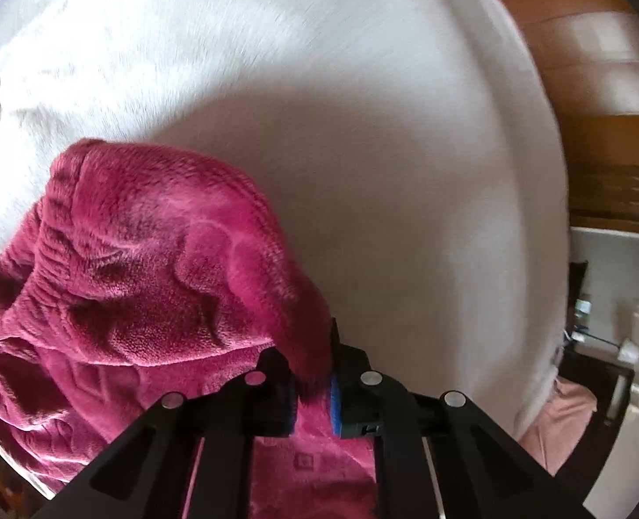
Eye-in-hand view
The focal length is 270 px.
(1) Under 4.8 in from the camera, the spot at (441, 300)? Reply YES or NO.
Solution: NO.
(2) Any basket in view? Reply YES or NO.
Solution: NO.
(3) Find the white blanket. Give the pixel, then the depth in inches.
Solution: (360, 142), 6 in
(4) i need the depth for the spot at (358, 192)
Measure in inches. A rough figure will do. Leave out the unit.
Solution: 6
